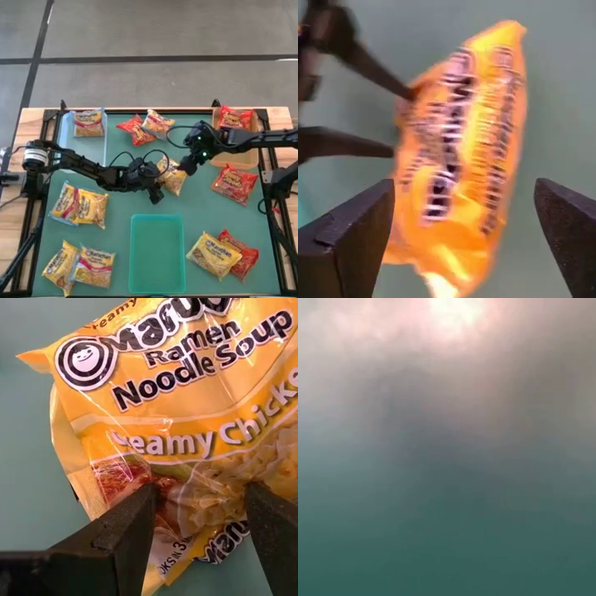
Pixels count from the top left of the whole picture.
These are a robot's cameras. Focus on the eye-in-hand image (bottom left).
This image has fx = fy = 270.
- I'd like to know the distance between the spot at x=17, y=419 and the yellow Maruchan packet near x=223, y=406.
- around 13.1 centimeters
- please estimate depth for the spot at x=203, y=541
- around 10.6 centimeters
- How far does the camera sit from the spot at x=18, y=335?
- around 19.5 centimeters
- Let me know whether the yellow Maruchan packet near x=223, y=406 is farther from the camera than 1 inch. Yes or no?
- yes
